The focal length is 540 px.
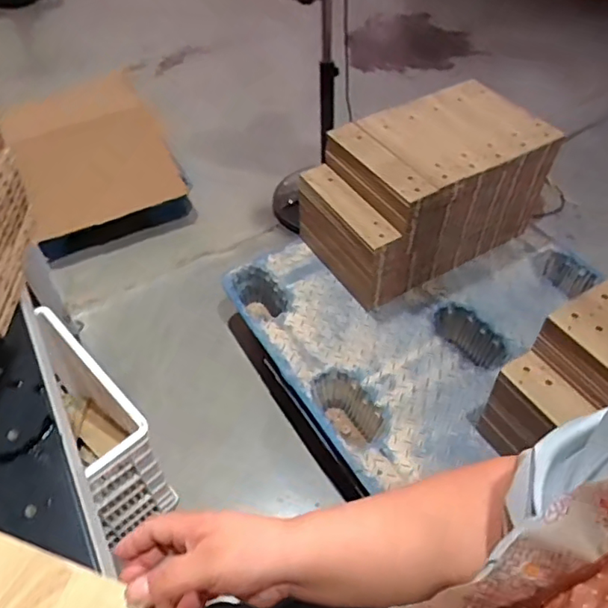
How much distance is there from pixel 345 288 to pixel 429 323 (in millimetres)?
263

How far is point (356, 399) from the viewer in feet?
4.645

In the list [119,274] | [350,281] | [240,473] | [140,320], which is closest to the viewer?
[240,473]

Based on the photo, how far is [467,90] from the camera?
1517 millimetres

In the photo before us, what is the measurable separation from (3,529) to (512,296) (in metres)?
1.403

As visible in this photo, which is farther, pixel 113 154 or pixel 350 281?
pixel 113 154

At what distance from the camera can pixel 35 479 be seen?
0.489 m

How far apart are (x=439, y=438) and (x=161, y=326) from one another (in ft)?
3.172

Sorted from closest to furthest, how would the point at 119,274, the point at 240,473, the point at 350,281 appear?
the point at 240,473, the point at 350,281, the point at 119,274

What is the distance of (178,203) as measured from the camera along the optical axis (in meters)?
2.006

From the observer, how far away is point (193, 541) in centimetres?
38.9

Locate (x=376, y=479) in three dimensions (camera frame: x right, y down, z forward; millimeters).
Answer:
(167, 402, 1240)

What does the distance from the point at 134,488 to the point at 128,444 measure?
0.187 m

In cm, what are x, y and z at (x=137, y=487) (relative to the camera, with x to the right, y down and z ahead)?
(-37.0, 40.8, 120.7)

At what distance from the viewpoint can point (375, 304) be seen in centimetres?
152.9

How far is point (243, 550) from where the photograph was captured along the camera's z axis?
0.374m

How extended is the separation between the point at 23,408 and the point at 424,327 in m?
1.169

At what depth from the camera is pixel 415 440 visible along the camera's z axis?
127.3 cm

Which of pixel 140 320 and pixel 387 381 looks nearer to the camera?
pixel 387 381

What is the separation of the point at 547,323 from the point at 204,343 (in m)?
1.105

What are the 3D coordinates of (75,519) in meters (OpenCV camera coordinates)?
(-0.199, 0.188, 0.473)

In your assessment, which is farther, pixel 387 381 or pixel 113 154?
pixel 113 154

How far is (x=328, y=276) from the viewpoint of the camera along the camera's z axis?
1.632m
